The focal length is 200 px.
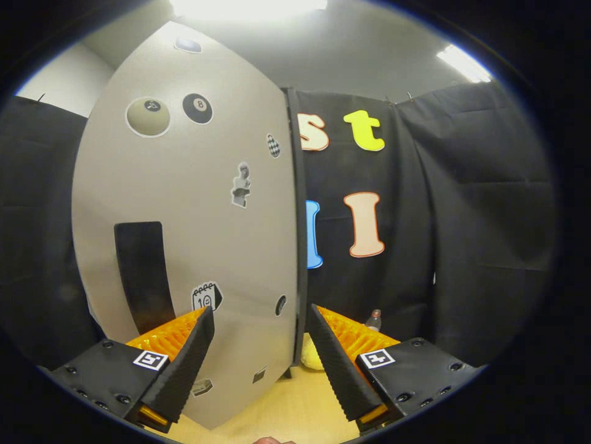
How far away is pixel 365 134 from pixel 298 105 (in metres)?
0.362

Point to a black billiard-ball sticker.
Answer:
[197, 108]

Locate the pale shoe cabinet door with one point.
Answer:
(185, 246)

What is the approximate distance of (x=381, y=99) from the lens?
917 millimetres

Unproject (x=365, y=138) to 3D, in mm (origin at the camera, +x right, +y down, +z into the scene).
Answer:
(355, -459, 863)

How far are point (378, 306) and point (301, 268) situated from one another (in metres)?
0.659

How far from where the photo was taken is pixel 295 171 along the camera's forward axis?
40.4 centimetres

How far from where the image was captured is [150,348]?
0.065 meters

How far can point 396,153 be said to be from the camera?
869 mm

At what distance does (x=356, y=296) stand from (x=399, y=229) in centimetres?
39.0

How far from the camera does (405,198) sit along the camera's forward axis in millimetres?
842

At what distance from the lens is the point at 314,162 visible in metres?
0.828

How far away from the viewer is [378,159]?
2.824 ft

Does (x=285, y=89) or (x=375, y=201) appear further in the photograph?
(x=375, y=201)

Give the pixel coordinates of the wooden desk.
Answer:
[290,407]

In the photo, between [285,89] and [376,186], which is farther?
[376,186]

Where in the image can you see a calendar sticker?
(205,297)

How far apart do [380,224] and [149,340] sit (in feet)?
2.940

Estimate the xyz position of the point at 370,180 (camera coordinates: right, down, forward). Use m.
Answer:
(0.344, -0.213, 0.851)

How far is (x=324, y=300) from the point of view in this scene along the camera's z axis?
2.640 ft
